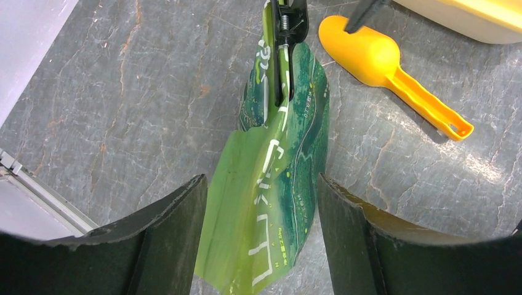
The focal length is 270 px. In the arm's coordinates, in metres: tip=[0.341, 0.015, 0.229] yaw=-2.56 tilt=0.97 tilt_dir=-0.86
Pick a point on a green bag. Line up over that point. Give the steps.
Green bag: pixel (261, 201)
Where the gripper would land: (275, 178)
Error right in the image ~ -0.008 m
Error up in the image ~ -0.016 m
Image right, in the arm's axes = (cos(yaw), sin(yaw)) = (cos(-2.56), sin(-2.56)) = (-0.836, -0.549)
Image up, in the arm's axes = (-sin(yaw), cos(yaw)) = (0.549, -0.836)
Move = error right * image right + error up * image up = -0.008 * (-0.836, -0.549) + (-0.016) * (0.549, -0.836) = (-0.002, 0.018) m
Goal = tip + move = (0.341, 0.015) + (-0.002, 0.018) = (0.339, 0.033) m
Length of the move = sqrt((-0.002)**2 + 0.018**2) = 0.018 m
Lined up to begin with (within 0.02 m)? 0.018 < 0.02, so yes
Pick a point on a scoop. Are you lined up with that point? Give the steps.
Scoop: pixel (365, 51)
Where the gripper would land: (275, 178)
Error right in the image ~ 0.092 m
Error up in the image ~ 0.149 m
Image right, in the arm's axes = (cos(yaw), sin(yaw)) = (cos(-2.56), sin(-2.56)) = (-0.836, -0.549)
Image up, in the arm's axes = (-sin(yaw), cos(yaw)) = (0.549, -0.836)
Move = error right * image right + error up * image up = 0.092 * (-0.836, -0.549) + 0.149 * (0.549, -0.836) = (0.005, -0.175) m
Goal = tip + move = (0.341, 0.015) + (0.005, -0.175) = (0.346, -0.160) m
Length of the move = sqrt(0.005**2 + (-0.175)**2) = 0.175 m
Lined up (within 0.02 m)? 0.175 >= 0.02, so no
